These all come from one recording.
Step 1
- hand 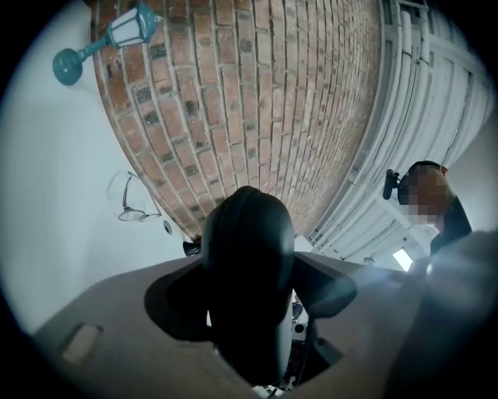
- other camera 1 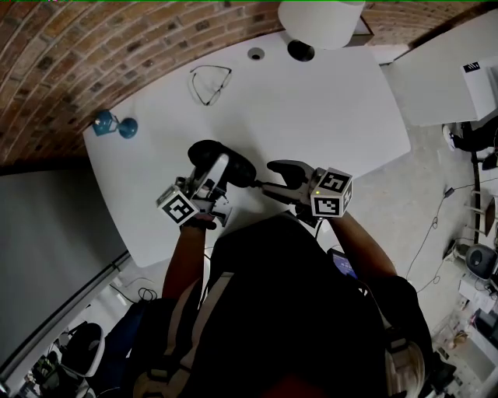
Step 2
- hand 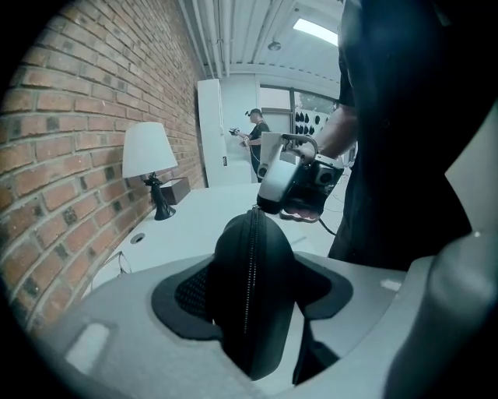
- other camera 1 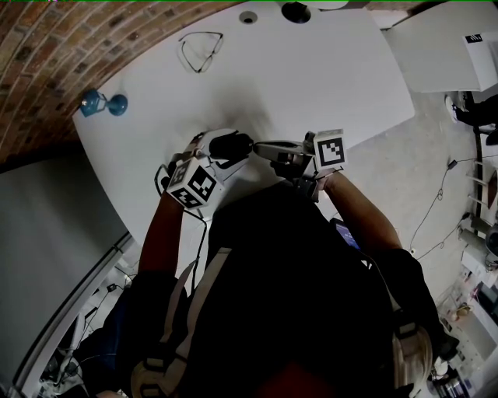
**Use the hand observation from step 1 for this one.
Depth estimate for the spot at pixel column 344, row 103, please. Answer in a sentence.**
The spot at pixel column 344, row 103 has a depth from the camera of 19.7 inches.

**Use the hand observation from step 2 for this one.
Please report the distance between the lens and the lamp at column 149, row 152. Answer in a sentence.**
From where the picture was taken, the lamp at column 149, row 152 is about 11.7 inches away.

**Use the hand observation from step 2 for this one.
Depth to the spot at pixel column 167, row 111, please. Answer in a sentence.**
The spot at pixel column 167, row 111 has a depth from the camera of 24.6 inches.

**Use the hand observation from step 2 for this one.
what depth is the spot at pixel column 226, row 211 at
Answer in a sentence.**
From the lens, the spot at pixel column 226, row 211 is about 18.1 inches away.

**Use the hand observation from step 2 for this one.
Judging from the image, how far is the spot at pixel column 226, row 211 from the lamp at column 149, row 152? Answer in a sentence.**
The distance from the spot at pixel column 226, row 211 to the lamp at column 149, row 152 is 13.7 inches.

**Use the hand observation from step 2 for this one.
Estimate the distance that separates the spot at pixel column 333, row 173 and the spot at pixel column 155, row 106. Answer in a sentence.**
The 3D distance between the spot at pixel column 333, row 173 and the spot at pixel column 155, row 106 comes to 35.9 inches.

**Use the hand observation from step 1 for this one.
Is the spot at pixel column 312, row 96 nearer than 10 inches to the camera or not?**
No

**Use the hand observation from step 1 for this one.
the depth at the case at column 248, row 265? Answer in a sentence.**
The z-distance from the camera to the case at column 248, row 265 is 3.1 inches.

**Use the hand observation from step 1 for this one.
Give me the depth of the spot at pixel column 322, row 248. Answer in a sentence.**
The distance between the camera and the spot at pixel column 322, row 248 comes out to 86.7 inches.

